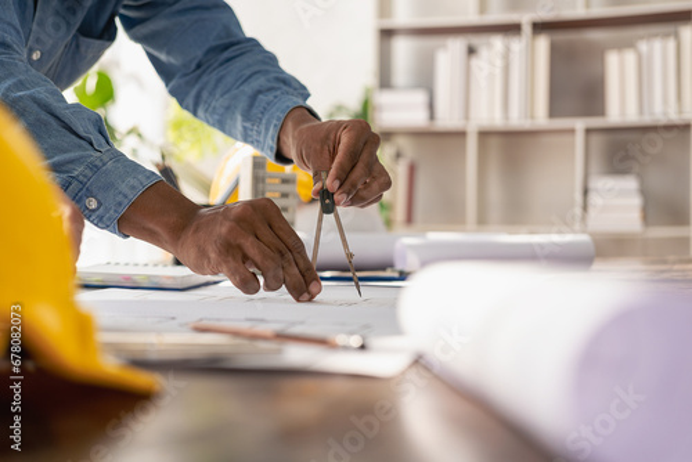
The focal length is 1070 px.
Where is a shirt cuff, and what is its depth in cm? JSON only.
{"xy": [107, 188], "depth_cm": 117.9}
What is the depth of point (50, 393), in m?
0.831
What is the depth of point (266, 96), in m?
1.663
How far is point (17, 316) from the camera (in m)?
0.770
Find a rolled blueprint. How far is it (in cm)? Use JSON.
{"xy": [494, 249], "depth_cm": 164.7}
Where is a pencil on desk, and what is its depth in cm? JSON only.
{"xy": [284, 336], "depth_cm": 95.1}
